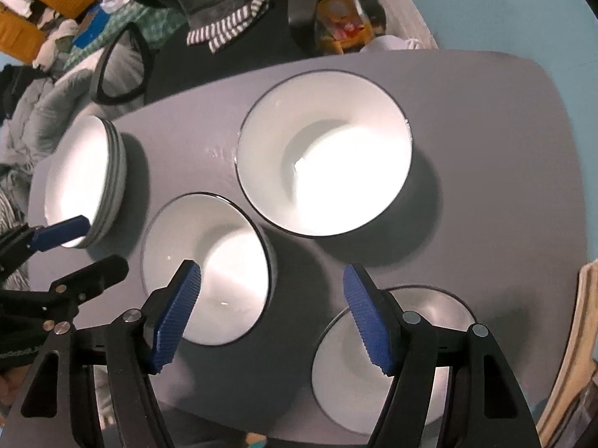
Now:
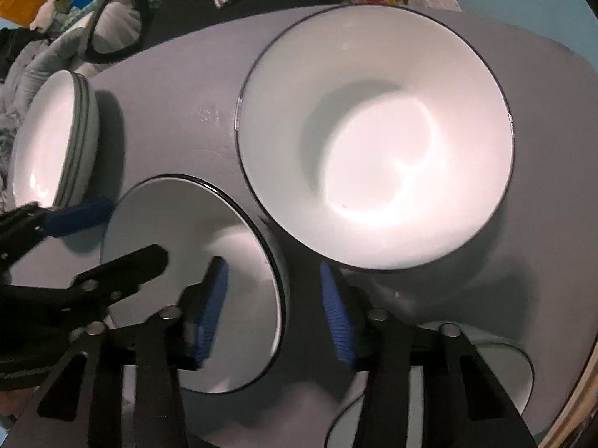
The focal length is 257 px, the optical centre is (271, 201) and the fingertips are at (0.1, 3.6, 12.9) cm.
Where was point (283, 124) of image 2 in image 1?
[268, 156]
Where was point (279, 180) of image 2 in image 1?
[269, 195]
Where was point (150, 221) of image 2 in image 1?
[178, 230]
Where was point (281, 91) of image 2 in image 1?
[265, 134]
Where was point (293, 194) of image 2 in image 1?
[276, 202]
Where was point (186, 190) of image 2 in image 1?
[207, 203]
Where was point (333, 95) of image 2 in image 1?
[303, 132]
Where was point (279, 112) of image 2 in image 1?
[264, 148]
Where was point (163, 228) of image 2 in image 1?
[188, 234]
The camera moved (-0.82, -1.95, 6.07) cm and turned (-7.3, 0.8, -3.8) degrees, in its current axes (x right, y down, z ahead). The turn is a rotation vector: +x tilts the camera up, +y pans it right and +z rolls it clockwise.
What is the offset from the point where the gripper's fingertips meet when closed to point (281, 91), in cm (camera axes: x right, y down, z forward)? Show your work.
Same point in image 1: (265, 134)
Lens distortion: too large to triangulate
Depth by eye ≈ 11.0 cm
Right of the camera ≈ 0.5 cm
Down from the camera ≈ -5.1 cm
From the fingertips = (right, down, depth) - fingertips = (0.5, -5.1, 11.0) - (0.1, 3.6, 12.9) = (0.4, -8.7, -1.9) cm
Between the fingers? no
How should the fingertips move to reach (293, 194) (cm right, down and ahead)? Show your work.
Same point in image 1: (276, 202)
Lens distortion: small
With the camera's turn undone = (276, 202) rotated by (7.3, -0.8, 3.8) degrees = (273, 169)
Disparity in y = 169 - 194 = -25 px
Pixels from centre = 169 - 201 = -32 px
Depth = (focal length * move down - pixels from centre * move ahead) / disparity = (257 * (-1.95) - (-32) * 6.07) / (-25) = (-501.15 - (-194.24)) / (-25) = -306.91 / (-25) = 12.3 cm
Right of the camera = (x - centre x) * depth / focal length = (293 - 271) * 12.3 / 257 = 1.1 cm
Down from the camera = (y - centre y) * depth / focal length = (194 - 201) * 12.3 / 257 = -0.3 cm
From the fingertips = (right, down, depth) - fingertips = (1.1, -0.3, 12.3) - (0.1, 3.6, 12.9) = (1.0, -3.9, -0.6) cm
Between the fingers? no
